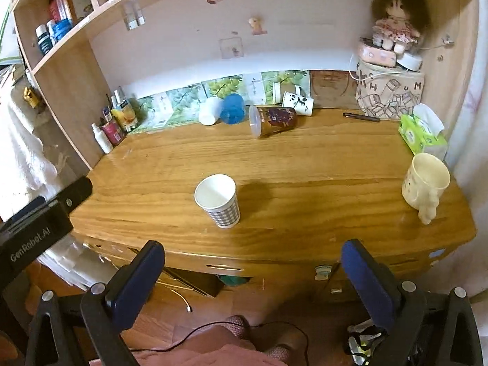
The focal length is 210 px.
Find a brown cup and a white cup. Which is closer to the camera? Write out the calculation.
Brown cup: at (267, 120), depth: about 50.9 cm
White cup: at (215, 197), depth: about 37.4 cm
Compare the depths: 37.4 < 50.9
Closer: white cup
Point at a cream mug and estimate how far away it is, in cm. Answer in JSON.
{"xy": [428, 176], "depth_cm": 32.9}
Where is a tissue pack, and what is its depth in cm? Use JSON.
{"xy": [414, 131], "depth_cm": 40.1}
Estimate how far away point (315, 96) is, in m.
0.665
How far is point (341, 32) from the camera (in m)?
0.485
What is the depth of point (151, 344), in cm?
80.3
